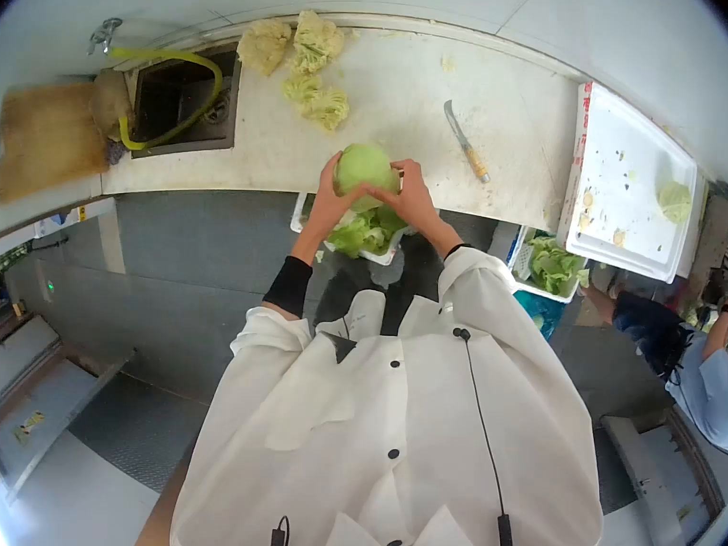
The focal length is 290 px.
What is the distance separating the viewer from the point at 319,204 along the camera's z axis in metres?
0.499

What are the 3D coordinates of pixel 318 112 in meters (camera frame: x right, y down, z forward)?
(-0.093, -0.341, 0.548)

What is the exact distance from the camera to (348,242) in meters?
1.106

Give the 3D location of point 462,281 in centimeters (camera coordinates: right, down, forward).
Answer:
(15.5, 1.2, 44.4)

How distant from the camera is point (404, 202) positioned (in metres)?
0.499

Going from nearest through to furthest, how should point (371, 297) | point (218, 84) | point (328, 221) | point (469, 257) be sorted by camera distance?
point (469, 257) < point (328, 221) < point (371, 297) < point (218, 84)

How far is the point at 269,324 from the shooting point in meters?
0.391

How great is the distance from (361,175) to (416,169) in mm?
108

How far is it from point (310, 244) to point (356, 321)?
16.4 cm

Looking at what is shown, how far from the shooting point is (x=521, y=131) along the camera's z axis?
566 millimetres

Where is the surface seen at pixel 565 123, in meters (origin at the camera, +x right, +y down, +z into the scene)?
(0.507, -0.379, 0.532)

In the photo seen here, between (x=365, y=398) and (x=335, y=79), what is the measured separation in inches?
24.50

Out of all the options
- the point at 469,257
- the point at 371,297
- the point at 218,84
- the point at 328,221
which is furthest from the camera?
the point at 218,84

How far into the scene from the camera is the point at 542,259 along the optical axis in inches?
46.42

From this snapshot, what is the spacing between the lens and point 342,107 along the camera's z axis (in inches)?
21.11

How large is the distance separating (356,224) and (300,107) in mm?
624

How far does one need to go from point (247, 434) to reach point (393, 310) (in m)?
0.374

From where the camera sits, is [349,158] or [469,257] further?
[349,158]

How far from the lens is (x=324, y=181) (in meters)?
0.522

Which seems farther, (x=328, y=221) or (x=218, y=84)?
(x=218, y=84)

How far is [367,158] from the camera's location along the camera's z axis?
520 mm

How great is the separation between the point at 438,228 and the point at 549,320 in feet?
4.501
